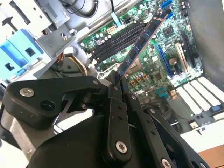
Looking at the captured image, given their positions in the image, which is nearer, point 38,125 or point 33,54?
point 38,125

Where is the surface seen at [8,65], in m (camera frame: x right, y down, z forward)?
(-0.153, -0.027, 0.204)

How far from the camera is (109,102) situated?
0.093 m

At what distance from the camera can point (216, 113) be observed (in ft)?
0.899

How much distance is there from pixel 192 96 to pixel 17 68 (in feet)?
1.226

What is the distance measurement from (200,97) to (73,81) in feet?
1.102

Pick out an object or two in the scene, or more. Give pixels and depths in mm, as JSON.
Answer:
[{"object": "green motherboard", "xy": [147, 67], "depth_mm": 367}, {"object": "ram", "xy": [141, 39], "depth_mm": 143}]

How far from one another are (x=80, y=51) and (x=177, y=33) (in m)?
0.240

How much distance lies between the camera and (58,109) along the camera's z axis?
70 millimetres

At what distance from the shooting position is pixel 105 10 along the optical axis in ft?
1.029

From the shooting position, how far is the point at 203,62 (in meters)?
0.352

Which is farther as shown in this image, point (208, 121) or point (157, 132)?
point (208, 121)

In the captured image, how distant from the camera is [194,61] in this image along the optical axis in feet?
1.154

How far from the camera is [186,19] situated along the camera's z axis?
0.309m

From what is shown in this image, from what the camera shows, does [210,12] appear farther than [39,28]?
Yes

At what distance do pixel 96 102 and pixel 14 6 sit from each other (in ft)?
0.542

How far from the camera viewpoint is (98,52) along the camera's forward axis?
342 mm

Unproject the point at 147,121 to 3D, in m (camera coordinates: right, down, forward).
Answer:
(0.023, 0.025, 0.091)
